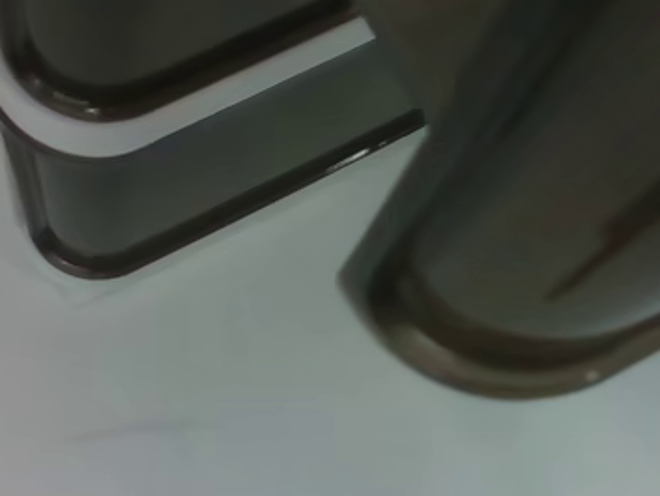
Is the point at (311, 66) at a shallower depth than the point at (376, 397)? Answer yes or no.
yes
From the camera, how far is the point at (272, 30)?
approximately 211 mm
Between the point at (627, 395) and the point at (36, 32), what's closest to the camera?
the point at (36, 32)
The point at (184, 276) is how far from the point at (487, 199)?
approximately 229 mm
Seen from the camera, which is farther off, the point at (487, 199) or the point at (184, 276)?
the point at (184, 276)
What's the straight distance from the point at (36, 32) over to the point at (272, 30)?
approximately 43 mm
